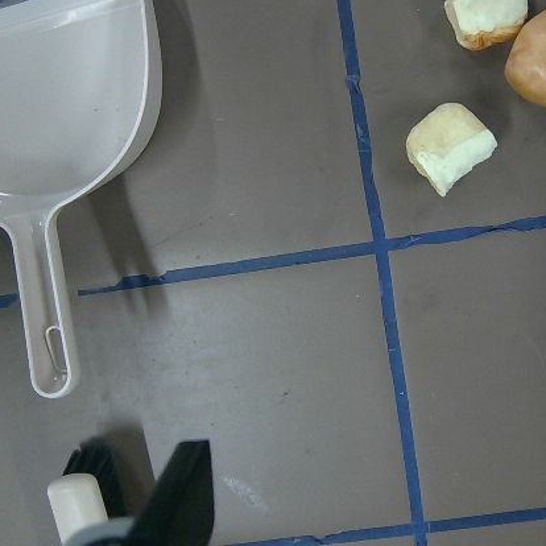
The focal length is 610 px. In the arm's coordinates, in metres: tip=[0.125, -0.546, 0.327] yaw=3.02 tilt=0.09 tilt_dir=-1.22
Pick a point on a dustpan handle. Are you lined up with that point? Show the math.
Dustpan handle: at (45, 302)
Spot straight below the gripper: (381, 286)
Gap right in the picture ≈ -0.235 m
Gap up in the picture ≈ 0.003 m
Picture right, in the arm's axes = (cos(yaw), sin(yaw)) = (cos(3.02), sin(3.02)) = (-0.993, 0.121)
Picture up, in the arm's axes = (-sin(yaw), cos(yaw)) = (-0.121, -0.993)
Move = gap right × picture right + gap up × picture up = -0.235 × (-0.993, 0.121) + 0.003 × (-0.121, -0.993) = (0.233, -0.031) m
Target = tip + move = (0.125, -0.546) + (0.233, -0.031) = (0.358, -0.577) m
Distance to move = √(0.233² + (-0.031)²) = 0.235 m
Lined up (within 0.02 m)? 0.235 ≥ 0.02, so no
